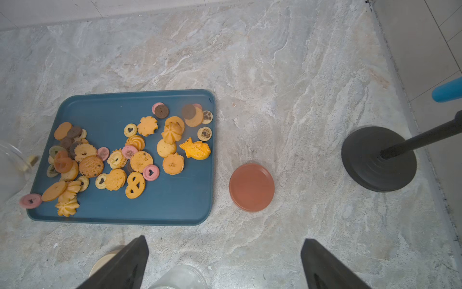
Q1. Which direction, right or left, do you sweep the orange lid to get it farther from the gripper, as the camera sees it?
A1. Right.

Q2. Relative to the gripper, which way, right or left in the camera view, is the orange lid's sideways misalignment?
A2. Right.

